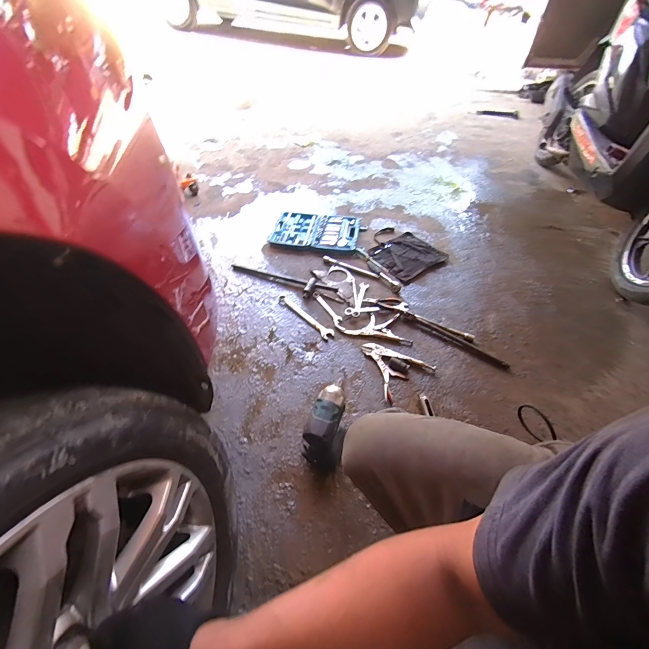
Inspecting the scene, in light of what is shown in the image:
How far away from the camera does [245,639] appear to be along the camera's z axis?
259 mm

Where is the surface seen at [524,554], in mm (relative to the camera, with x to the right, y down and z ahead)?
(133, 153, 206)

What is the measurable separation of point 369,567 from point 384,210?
1590 mm

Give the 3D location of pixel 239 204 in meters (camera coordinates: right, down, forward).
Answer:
(-0.459, -0.647, 1.663)

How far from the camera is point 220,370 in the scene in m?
0.955

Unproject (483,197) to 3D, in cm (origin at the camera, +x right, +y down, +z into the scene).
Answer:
(86.0, -68.5, 166.9)

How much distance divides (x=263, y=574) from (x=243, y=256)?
1.086 m

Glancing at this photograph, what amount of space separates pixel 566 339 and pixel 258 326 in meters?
1.026

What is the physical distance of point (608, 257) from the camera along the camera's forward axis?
130.2 cm

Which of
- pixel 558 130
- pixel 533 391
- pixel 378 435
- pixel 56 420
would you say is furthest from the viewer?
pixel 558 130

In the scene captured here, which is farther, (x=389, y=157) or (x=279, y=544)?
(x=389, y=157)

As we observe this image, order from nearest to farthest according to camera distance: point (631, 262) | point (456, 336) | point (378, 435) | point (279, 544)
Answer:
point (378, 435) < point (279, 544) < point (456, 336) < point (631, 262)

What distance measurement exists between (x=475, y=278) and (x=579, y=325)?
37.6cm

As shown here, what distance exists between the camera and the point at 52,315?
30.8 cm

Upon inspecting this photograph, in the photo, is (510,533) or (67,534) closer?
(510,533)

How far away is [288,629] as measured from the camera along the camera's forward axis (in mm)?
261

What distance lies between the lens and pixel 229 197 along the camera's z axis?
5.546ft

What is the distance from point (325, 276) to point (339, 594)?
1050mm

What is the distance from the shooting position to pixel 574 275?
49.47 inches

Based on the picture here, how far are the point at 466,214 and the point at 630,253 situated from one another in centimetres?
65.5

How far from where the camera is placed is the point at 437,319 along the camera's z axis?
108.6cm

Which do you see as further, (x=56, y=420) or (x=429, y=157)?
(x=429, y=157)

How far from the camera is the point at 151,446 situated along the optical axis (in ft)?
1.141
